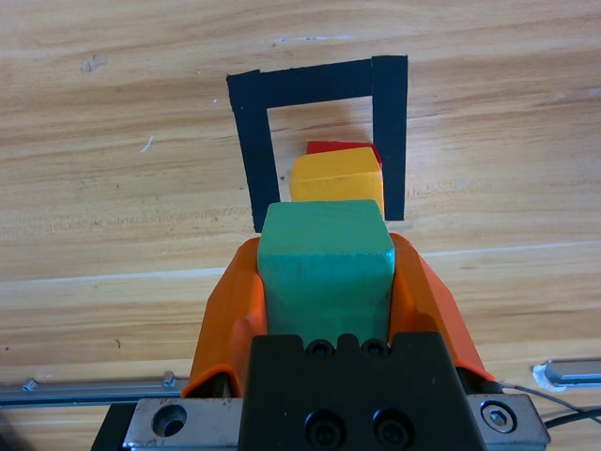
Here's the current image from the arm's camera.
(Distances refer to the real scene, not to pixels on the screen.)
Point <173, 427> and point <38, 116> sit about 23.1 cm from each other.
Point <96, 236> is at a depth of 26.5 cm.
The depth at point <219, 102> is 21.8 cm.
